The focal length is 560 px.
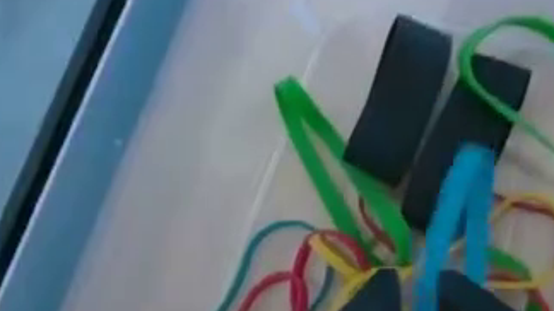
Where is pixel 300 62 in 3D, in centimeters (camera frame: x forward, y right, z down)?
(20.1, 0.9, -3.3)

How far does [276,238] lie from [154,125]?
6.5 centimetres

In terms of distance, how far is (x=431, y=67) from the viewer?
15.8cm

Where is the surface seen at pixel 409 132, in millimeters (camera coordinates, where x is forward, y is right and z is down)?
(156, 38, -7)

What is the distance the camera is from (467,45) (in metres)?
0.157

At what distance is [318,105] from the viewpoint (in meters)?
0.193

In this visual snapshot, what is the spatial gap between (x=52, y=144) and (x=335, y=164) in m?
0.106

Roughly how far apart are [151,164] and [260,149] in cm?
4.2

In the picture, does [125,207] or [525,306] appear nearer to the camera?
[525,306]

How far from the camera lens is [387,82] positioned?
162mm

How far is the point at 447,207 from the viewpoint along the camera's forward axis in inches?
5.59

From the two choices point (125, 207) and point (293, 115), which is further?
point (125, 207)

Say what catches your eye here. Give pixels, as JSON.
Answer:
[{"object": "blue rubber band", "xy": [452, 217]}]

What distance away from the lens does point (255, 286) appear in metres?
0.181

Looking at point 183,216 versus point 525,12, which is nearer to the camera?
point 525,12

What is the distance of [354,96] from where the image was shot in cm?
19.0

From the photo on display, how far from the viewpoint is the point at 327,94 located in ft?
0.630

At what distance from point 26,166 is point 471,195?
6.40 inches
